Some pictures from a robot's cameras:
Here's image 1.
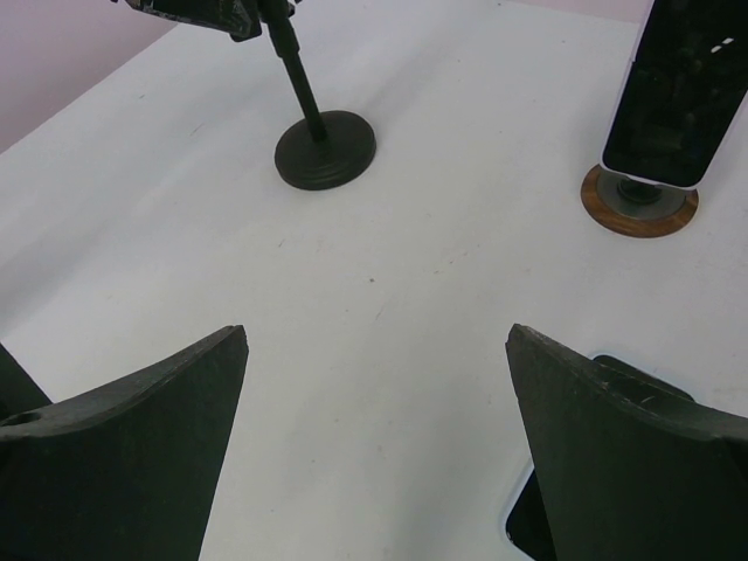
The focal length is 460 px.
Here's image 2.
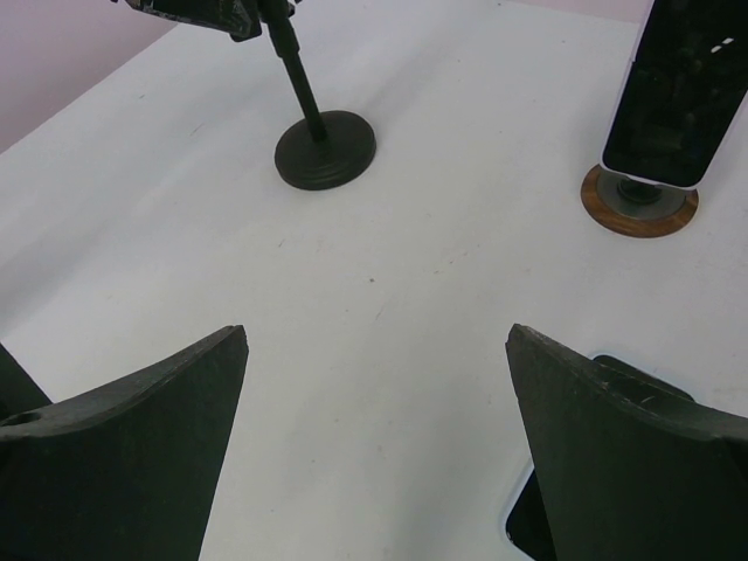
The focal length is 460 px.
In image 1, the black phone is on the right.
